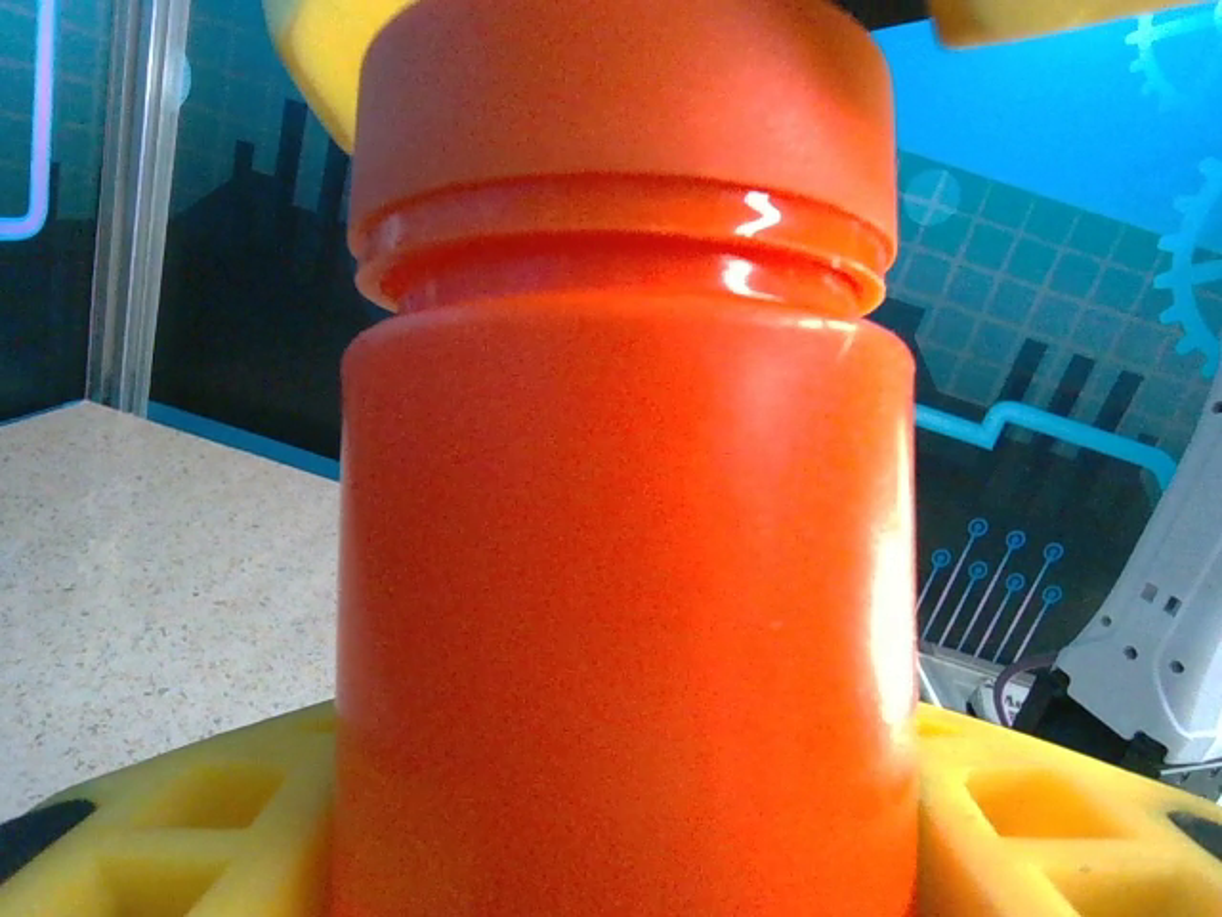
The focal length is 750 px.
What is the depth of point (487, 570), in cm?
5.1
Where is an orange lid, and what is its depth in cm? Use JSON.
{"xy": [749, 94], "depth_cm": 5.2}
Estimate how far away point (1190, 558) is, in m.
0.320
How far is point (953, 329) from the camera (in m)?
0.627
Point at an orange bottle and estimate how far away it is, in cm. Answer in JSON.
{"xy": [625, 564], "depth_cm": 5.0}
